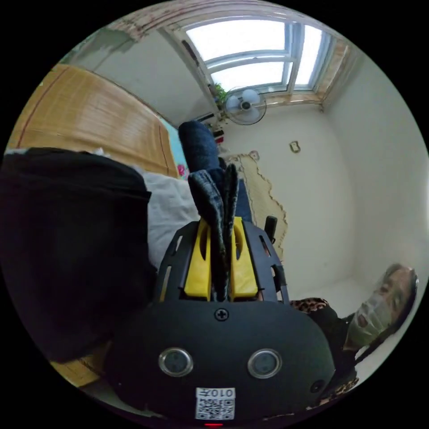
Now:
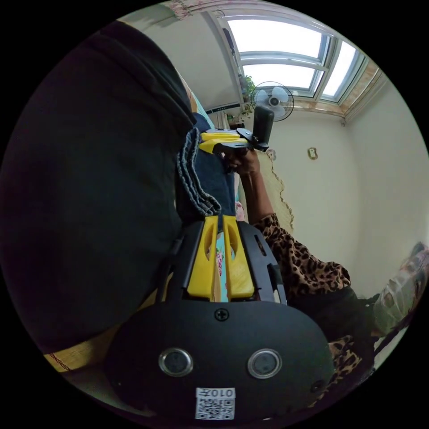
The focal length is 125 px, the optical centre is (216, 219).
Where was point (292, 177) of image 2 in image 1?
[278, 174]
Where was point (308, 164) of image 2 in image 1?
[292, 159]
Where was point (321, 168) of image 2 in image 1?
[306, 160]
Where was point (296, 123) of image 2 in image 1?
[274, 119]
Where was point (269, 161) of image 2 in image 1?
[253, 162]
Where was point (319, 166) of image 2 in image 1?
[303, 159]
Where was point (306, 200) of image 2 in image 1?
[296, 195]
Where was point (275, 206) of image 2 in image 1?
[265, 205]
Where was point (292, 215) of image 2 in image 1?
[284, 211]
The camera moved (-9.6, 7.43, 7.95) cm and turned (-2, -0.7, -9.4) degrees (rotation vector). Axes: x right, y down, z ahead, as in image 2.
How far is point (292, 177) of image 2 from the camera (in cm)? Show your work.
Match in image 1: (278, 174)
Lens distortion: too large to triangulate
Depth by eye: about 227.1 cm
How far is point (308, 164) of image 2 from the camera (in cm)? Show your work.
Match in image 1: (292, 159)
Lens distortion: too large to triangulate
Depth by eye: about 216.5 cm
